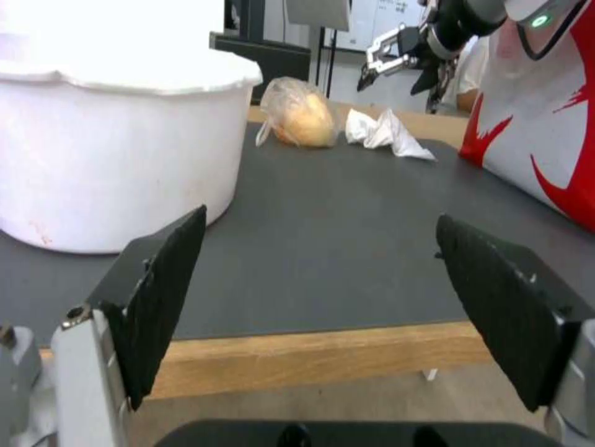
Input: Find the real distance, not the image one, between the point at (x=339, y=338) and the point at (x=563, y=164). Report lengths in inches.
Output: 13.6 inches
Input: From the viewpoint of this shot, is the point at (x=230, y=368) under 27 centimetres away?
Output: Yes
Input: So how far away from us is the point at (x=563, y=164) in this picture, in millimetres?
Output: 344 millimetres
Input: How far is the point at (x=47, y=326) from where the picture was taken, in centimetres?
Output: 15.4 centimetres
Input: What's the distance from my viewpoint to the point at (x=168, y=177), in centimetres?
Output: 19.0 centimetres
